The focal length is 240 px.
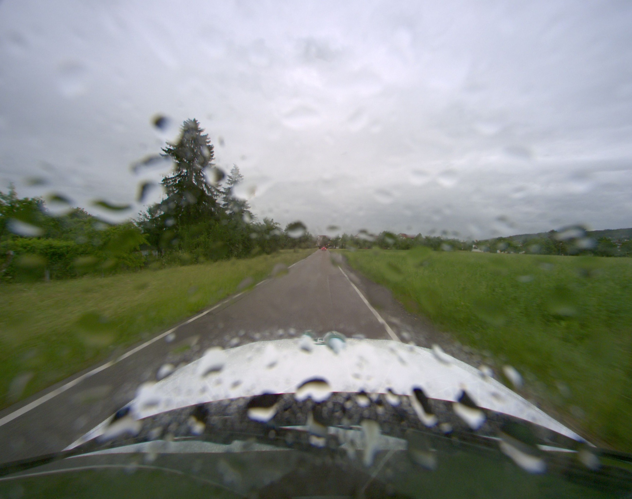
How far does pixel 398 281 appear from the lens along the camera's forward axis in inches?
353

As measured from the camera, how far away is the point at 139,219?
30.3 m

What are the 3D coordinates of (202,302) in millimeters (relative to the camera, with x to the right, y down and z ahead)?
(-3475, 1600, 6999)

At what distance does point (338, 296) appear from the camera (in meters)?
7.50

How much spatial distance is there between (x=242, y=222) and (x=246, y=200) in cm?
615

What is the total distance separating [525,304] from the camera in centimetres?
492

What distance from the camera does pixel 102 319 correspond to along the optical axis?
15.0ft

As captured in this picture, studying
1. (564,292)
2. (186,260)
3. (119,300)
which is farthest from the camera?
(186,260)

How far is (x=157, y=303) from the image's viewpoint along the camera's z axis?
5892 millimetres

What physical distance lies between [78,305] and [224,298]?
3.38 meters

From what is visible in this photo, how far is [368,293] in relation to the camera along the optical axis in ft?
26.9

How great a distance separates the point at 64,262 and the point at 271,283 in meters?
16.7

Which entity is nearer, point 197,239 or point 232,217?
point 197,239

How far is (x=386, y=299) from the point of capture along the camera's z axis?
731cm

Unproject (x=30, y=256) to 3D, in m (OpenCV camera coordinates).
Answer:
(-17.72, 0.48, 14.43)

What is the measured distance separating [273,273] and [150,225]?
77.8 feet

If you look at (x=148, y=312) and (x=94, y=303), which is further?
(x=94, y=303)

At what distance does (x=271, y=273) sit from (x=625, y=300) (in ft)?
46.9

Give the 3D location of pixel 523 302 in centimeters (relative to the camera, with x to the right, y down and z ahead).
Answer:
(433, 114, 505)

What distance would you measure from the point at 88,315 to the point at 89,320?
20 cm

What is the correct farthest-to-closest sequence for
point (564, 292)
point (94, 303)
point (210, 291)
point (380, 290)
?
point (380, 290) → point (210, 291) → point (94, 303) → point (564, 292)

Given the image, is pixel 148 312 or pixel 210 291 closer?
pixel 148 312

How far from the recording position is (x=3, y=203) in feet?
35.3
